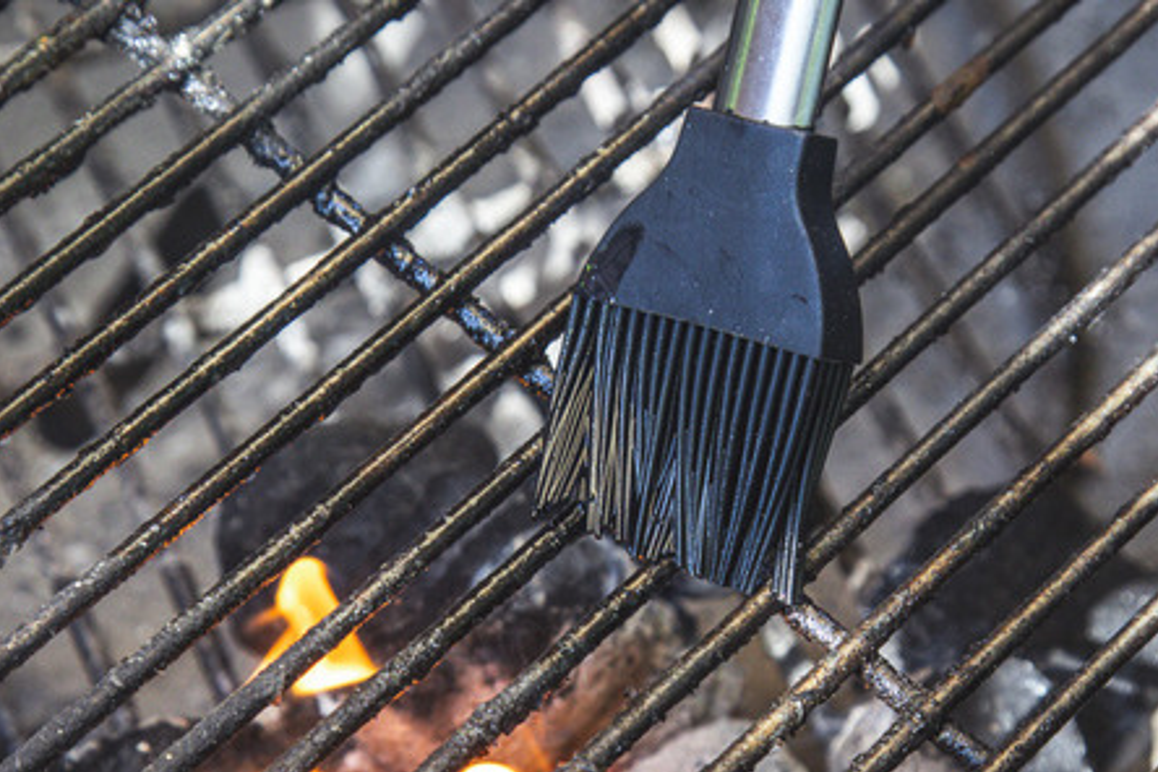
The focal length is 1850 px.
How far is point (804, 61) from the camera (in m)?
0.291
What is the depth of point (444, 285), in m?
0.322
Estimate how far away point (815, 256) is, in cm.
28.9
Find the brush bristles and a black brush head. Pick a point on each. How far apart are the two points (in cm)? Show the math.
Brush bristles: at (689, 442), depth ≈ 29.9 cm
Black brush head: at (710, 356), depth ≈ 29.5 cm
Difference in the image plane ≈ 1.4 cm
Depth difference = 29.9 − 29.5 = 0.4 cm
Distance = √(difference in the image plane² + depth difference²) = √(1.4² + 0.4²) = 1.5 cm
